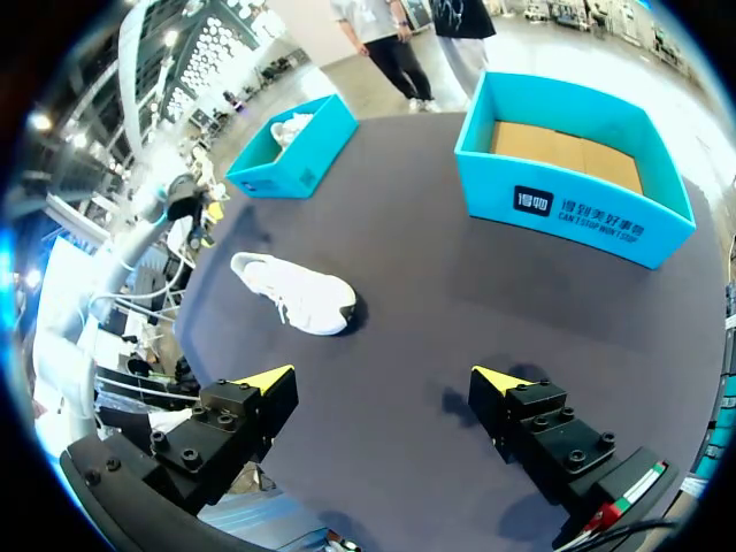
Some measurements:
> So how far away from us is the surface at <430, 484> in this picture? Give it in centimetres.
25.8 cm.
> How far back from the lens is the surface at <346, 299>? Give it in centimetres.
36.4 cm.
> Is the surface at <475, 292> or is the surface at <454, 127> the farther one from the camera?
The surface at <454, 127>.
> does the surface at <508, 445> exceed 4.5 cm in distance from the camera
Yes.
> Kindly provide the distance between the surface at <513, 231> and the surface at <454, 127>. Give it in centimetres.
32.3 cm.
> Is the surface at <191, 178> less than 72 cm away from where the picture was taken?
Yes.
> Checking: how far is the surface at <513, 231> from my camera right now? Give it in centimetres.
34.3 cm.
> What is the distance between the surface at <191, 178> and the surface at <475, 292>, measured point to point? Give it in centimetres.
69.9 cm.
